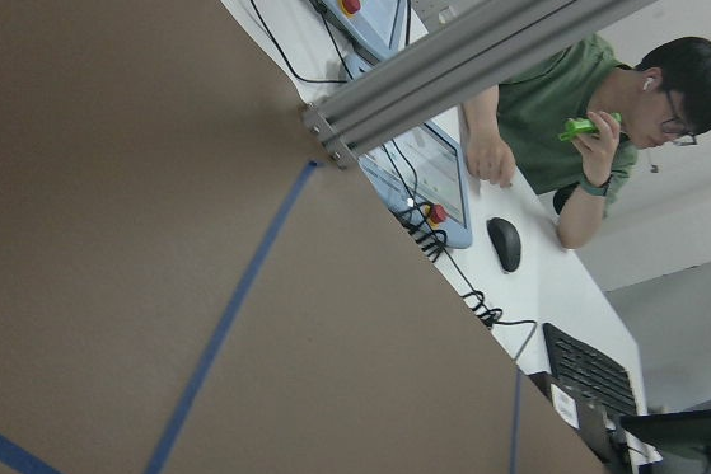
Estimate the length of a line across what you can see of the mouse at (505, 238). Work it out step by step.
Actual size ≈ 10.1 cm
Endpoints: (496, 217), (517, 266)
Size in pixels = √((517 − 496)² + (266 − 217)²) = 53 px
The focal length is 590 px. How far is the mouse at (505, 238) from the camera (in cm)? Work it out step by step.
Distance from the camera = focal length × actual size ÷ size in pixels = 590 × 10.1 ÷ 53 = 112.4 cm
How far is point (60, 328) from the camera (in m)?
0.33
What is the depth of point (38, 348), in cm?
31.8
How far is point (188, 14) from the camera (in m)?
0.50
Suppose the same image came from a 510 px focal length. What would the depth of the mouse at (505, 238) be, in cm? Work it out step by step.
Distance from the camera = focal length × actual size ÷ size in pixels = 510 × 10.1 ÷ 53 = 97.2 cm
